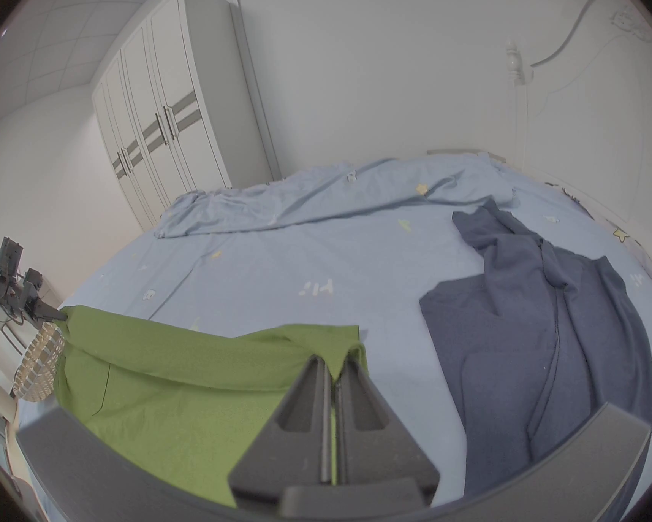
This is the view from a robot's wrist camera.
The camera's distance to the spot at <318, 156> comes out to 1371 mm.
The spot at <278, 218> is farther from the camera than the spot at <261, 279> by 162 mm.
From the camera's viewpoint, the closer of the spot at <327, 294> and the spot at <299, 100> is the spot at <327, 294>.
